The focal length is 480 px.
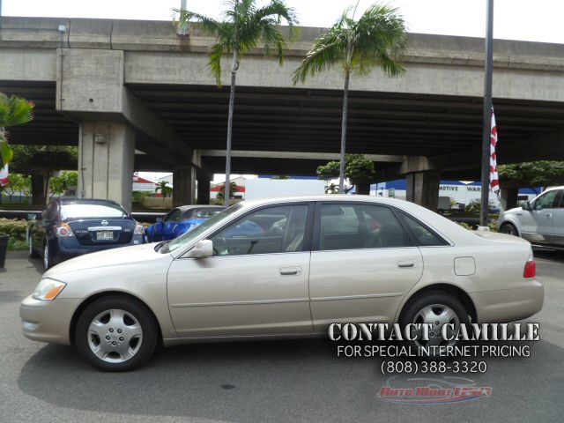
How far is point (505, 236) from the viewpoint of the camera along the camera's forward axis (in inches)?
200

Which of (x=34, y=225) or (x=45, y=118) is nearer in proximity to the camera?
(x=34, y=225)

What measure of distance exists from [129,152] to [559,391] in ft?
55.7

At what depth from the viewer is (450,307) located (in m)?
4.22

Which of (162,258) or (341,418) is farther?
(162,258)

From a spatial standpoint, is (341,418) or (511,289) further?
(511,289)

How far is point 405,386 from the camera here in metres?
3.90

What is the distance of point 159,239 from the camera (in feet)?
38.2

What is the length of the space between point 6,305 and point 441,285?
5686 millimetres

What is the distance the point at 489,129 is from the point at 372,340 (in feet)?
27.3

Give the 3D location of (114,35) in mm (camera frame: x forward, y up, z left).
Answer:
(15656, 5790, 5529)

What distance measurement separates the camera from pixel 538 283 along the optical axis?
4547mm

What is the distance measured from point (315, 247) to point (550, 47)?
54.4 ft

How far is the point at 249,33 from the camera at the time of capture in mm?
13461

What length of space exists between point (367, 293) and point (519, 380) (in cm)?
146

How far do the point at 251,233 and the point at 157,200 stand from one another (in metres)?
60.2

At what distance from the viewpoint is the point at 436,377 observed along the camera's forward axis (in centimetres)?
407

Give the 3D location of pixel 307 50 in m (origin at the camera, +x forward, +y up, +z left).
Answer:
(15.80, 5.35, -0.86)

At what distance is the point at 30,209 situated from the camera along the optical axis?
42469 mm

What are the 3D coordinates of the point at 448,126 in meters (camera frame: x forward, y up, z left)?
(22.66, 4.05, -7.96)

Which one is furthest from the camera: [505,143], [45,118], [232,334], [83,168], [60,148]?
[60,148]

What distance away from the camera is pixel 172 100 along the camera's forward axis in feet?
61.7

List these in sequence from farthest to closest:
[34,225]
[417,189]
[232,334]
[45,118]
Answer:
[417,189], [45,118], [34,225], [232,334]
